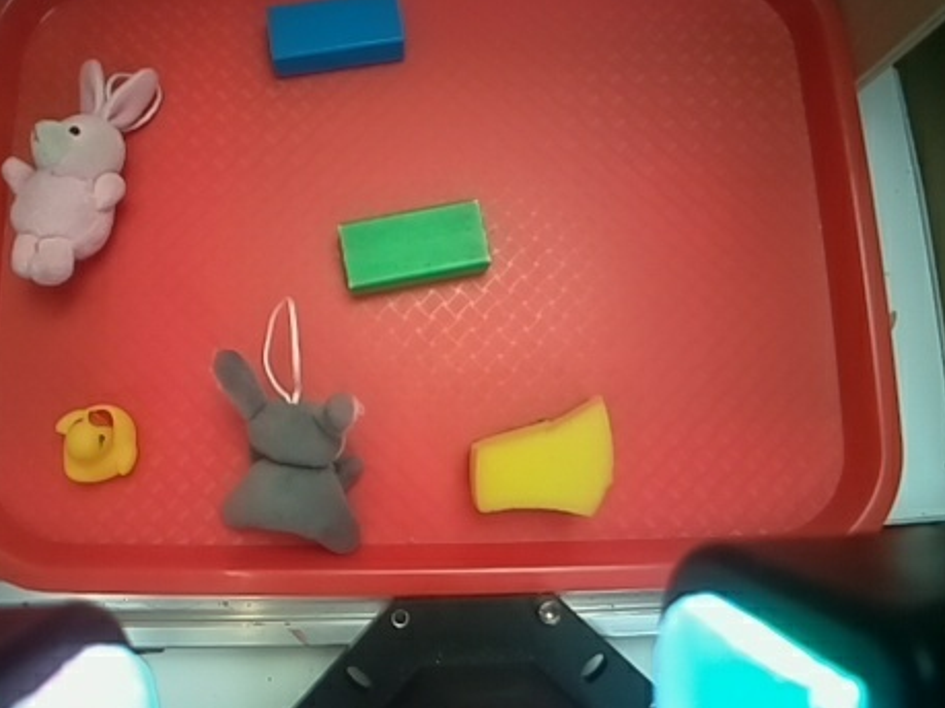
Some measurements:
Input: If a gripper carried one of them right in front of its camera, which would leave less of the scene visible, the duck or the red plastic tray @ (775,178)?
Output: The red plastic tray
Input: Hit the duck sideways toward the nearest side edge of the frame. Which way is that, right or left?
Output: Left
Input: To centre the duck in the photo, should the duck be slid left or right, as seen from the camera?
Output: Right
